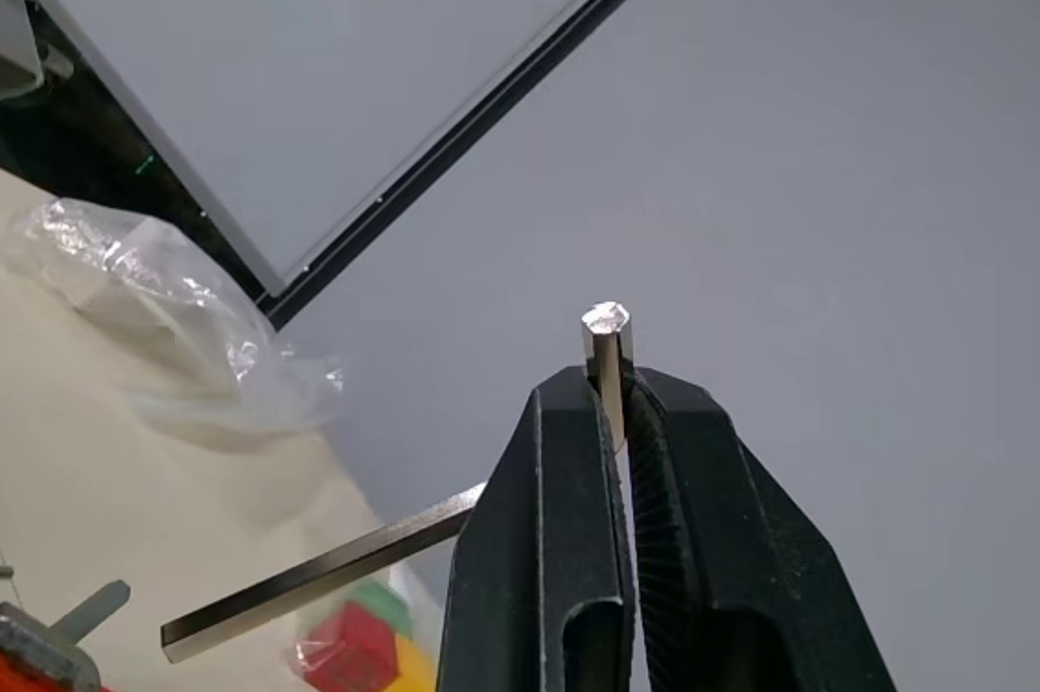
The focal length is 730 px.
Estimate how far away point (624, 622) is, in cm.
6.0
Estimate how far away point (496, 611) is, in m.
0.061
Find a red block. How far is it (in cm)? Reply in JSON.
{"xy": [348, 656], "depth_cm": 38.8}
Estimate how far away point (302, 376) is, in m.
0.566
